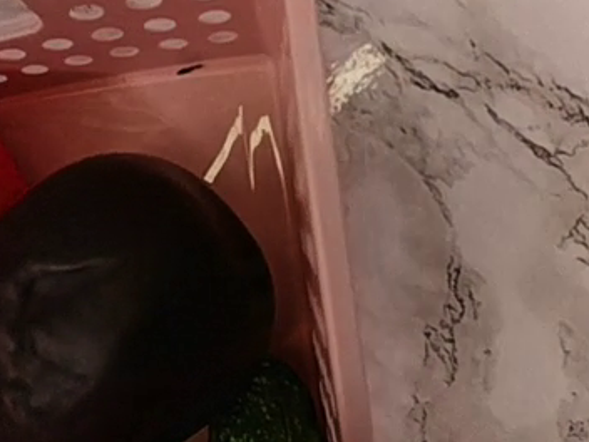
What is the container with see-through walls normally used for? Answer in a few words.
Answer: Holding or storing small items
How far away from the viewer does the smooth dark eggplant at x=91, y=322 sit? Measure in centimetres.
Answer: That's 10.8cm.
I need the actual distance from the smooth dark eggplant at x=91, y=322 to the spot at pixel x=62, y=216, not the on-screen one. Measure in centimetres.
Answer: 2.2cm
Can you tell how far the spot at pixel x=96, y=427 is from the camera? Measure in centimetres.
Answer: I'd estimate 11.3cm.
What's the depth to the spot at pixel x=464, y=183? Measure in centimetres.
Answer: The depth is 18.2cm.
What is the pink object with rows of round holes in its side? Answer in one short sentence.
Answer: It is a pink plastic basket.
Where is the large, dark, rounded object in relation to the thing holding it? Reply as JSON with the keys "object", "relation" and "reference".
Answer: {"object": "large dark rounded object", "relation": "in", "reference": "pink container"}
